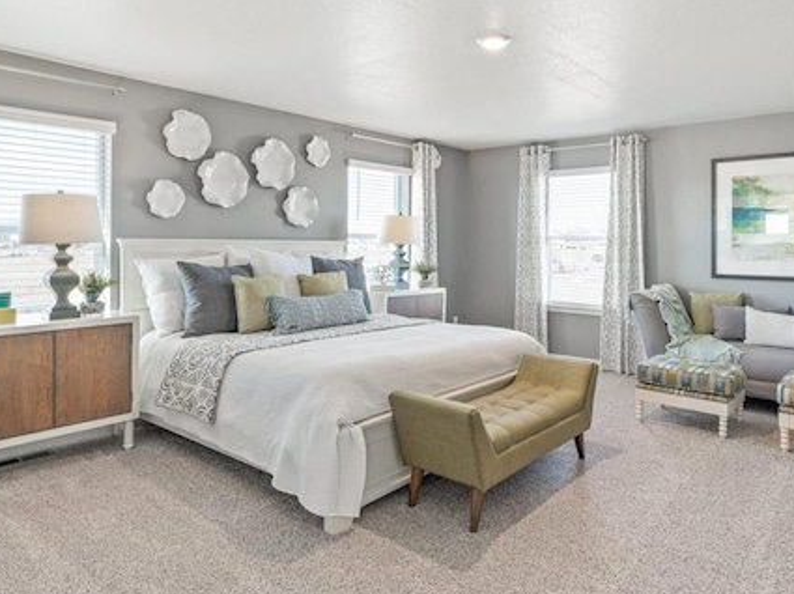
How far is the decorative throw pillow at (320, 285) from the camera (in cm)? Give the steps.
Edge pixels: (298, 286), (348, 281)
Actual size ~ 36.2 cm
Size in the image = sqrt((348 - 298)**2 + (286 - 281)**2) = 50 px
Focal length ~ 600 px
Depth = focal length * actual size / size in the image = 600 * 36.2 / 50 = 434.4 cm
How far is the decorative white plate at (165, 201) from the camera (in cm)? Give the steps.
Edge pixels: (145, 198), (186, 198)
Actual size ~ 29.2 cm
Size in the image = 186 - 145 = 41 px
Depth = focal length * actual size / size in the image = 600 * 29.2 / 41 = 427.3 cm
